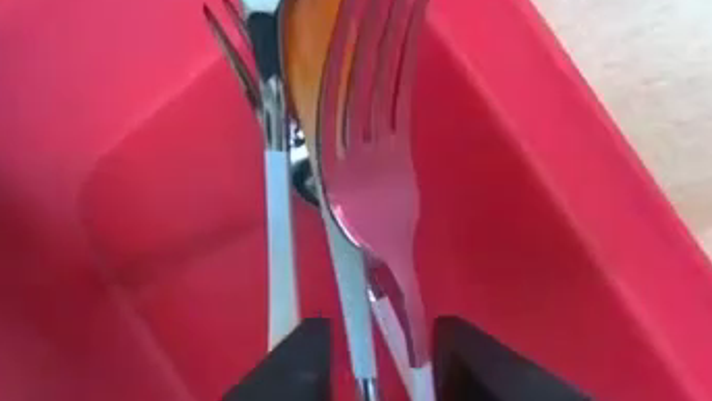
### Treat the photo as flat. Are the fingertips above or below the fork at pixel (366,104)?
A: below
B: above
A: below

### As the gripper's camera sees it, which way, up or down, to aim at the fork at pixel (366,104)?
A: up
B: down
A: up

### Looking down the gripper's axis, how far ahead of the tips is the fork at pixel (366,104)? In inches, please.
0.5 inches

